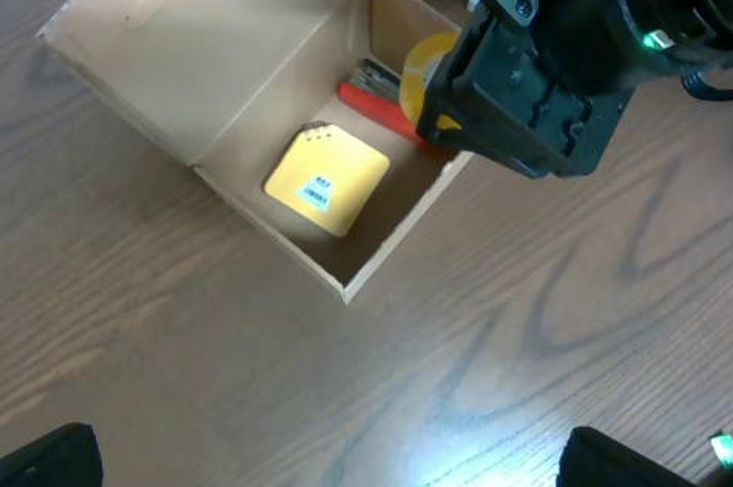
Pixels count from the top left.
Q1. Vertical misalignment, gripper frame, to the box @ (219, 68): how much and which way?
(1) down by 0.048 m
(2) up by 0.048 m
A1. (2)

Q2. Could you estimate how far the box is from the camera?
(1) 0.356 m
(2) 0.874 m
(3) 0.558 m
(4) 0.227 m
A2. (1)

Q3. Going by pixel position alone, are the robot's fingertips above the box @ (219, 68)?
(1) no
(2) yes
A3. (1)

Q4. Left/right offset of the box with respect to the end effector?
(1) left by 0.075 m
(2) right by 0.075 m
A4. (1)

